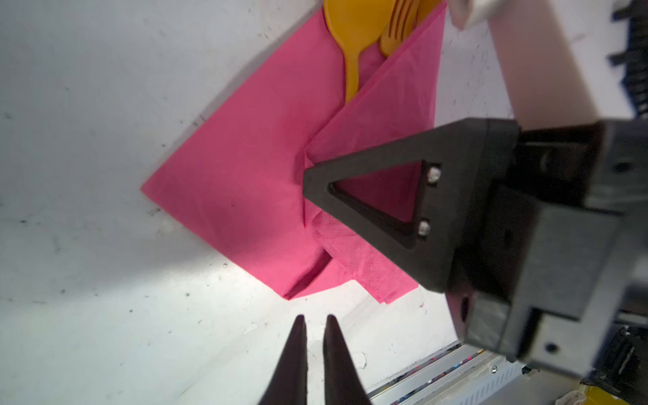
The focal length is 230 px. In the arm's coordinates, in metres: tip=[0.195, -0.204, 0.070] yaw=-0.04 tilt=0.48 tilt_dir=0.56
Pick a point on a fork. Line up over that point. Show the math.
Fork: pixel (399, 29)
Spot straight below the gripper: (282, 270)
Offset right in the picture ≈ 0.073 m
Offset up in the picture ≈ 0.134 m
Picture right, in the arm's axes = (cos(yaw), sin(yaw)) = (cos(-0.04), sin(-0.04)) = (0.999, -0.040)
Picture up, in the arm's axes = (-sin(yaw), cos(yaw)) = (0.040, 0.999)
Move = offset right × picture right + offset up × picture up = 0.073 × (0.999, -0.040) + 0.134 × (0.040, 0.999) = (0.078, 0.131) m
New position = tip + move = (0.195, -0.204) + (0.078, 0.131) = (0.273, -0.073) m
Length of the move = √(0.078² + 0.131²) = 0.152 m
Lined up before moving (within 0.02 m)? 0.152 ≥ 0.02, so no
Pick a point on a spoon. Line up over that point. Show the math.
Spoon: pixel (353, 31)
Spot straight below the gripper: (282, 270)
Offset right in the picture ≈ 0.041 m
Offset up in the picture ≈ 0.128 m
Picture right, in the arm's axes = (cos(yaw), sin(yaw)) = (cos(-0.04), sin(-0.04)) = (0.999, -0.040)
Picture up, in the arm's axes = (-sin(yaw), cos(yaw)) = (0.040, 0.999)
Move = offset right × picture right + offset up × picture up = 0.041 × (0.999, -0.040) + 0.128 × (0.040, 0.999) = (0.046, 0.126) m
New position = tip + move = (0.195, -0.204) + (0.046, 0.126) = (0.241, -0.078) m
Length of the move = √(0.046² + 0.126²) = 0.134 m
Lined up before moving (within 0.02 m)? 0.134 ≥ 0.02, so no
